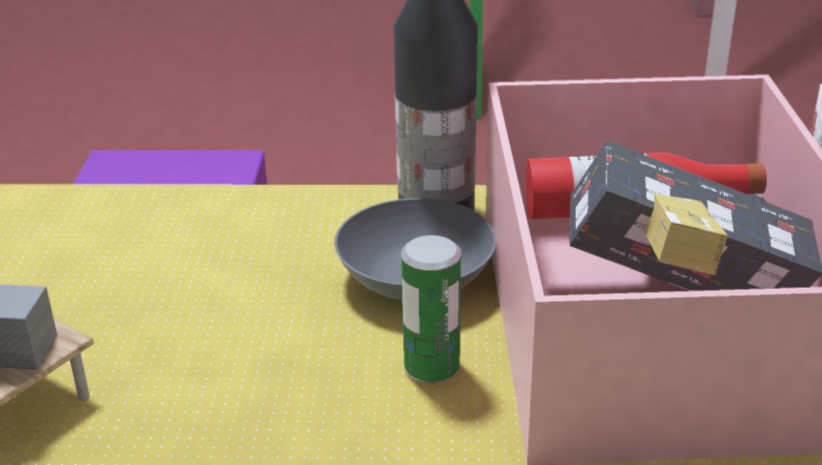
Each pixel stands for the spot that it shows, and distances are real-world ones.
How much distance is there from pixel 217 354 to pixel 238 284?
0.387 feet

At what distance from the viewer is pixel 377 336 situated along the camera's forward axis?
1121 mm

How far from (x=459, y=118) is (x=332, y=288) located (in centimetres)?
22.3

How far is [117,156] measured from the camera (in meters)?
2.692

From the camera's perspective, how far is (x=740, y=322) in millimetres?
893

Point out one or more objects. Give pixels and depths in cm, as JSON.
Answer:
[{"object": "can", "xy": [431, 308], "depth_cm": 100.9}]

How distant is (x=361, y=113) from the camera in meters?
3.472

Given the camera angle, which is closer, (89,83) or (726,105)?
(726,105)

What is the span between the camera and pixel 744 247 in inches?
39.10

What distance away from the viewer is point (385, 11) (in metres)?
4.188

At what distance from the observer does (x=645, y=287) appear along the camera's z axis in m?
1.180

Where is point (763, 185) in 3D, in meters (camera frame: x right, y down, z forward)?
(0.345, -0.046, 1.117)

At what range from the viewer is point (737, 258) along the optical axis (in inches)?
39.47

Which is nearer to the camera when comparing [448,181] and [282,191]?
[448,181]

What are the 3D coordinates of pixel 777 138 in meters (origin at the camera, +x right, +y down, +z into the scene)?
(0.378, -0.097, 1.175)

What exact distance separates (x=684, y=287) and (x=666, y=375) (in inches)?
5.46

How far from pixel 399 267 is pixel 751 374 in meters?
0.418

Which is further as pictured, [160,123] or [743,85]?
[160,123]
